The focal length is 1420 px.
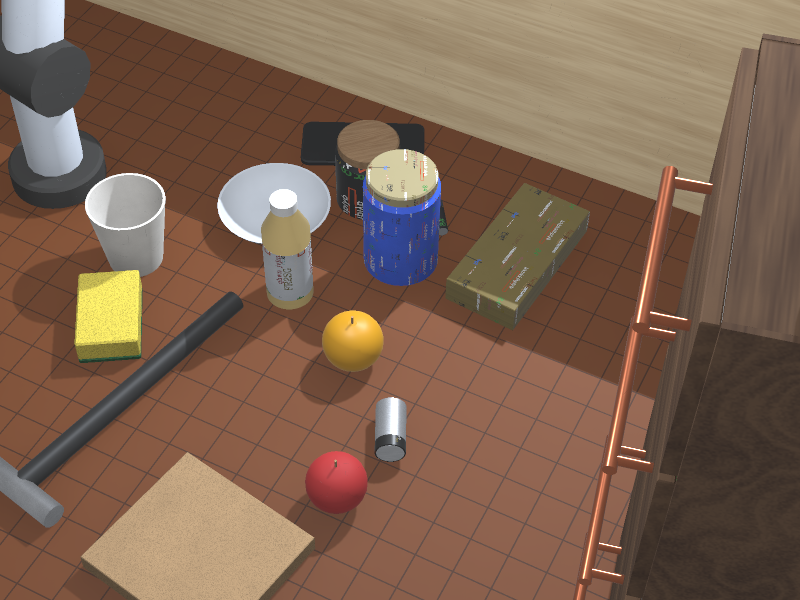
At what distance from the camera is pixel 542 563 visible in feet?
4.667

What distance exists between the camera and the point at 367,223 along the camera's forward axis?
1.606 m

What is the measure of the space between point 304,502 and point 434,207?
36.0cm

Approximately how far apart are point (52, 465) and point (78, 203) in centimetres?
39.5

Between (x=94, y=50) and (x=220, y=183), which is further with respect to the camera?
(x=94, y=50)

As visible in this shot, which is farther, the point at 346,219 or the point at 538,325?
the point at 346,219

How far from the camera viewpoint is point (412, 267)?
163.1 cm

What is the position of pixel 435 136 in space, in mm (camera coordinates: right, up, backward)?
(46, 211, -1827)

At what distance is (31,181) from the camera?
5.632 ft

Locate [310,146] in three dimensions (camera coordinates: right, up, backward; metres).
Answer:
(-0.114, 0.195, -1.800)

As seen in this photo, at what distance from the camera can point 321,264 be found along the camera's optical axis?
5.515 ft

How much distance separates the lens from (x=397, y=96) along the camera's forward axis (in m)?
1.990

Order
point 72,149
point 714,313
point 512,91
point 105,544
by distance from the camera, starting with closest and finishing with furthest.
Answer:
point 714,313
point 105,544
point 72,149
point 512,91

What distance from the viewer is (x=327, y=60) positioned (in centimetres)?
200.5

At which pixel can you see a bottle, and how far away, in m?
(287, 252), 1.561 m

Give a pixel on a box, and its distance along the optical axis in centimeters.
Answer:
(198, 542), 140.9 centimeters

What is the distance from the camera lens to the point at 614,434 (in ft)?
3.369

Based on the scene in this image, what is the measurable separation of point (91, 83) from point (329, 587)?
2.704 ft

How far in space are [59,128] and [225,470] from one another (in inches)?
18.75
